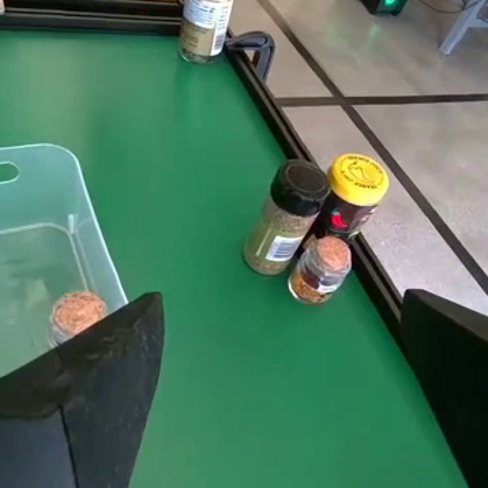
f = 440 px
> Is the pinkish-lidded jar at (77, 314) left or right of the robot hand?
left
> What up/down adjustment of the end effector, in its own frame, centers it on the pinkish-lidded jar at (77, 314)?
0.086 m down
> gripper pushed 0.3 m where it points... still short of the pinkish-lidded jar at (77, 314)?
nope
